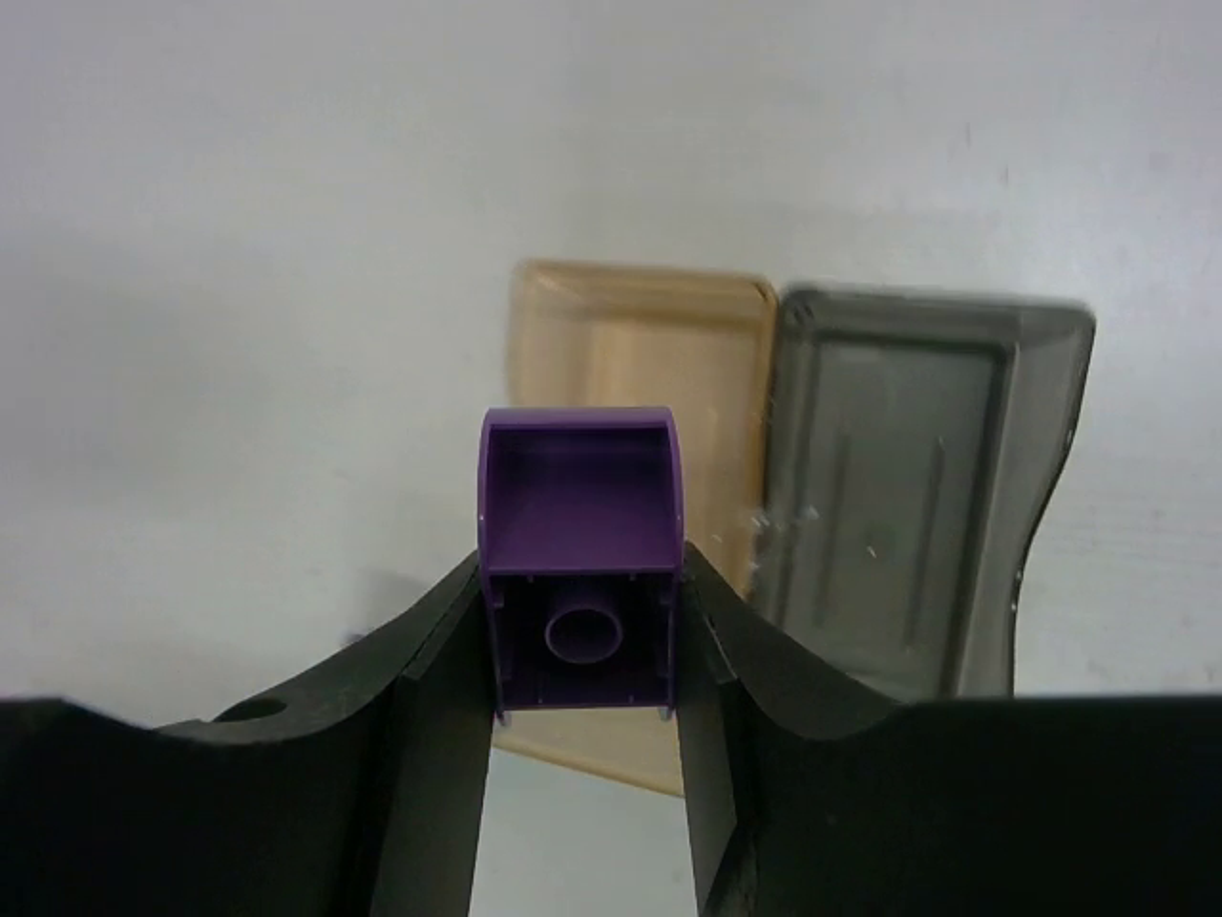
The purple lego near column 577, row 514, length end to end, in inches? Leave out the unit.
2.1
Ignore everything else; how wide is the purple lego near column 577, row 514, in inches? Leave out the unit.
1.3
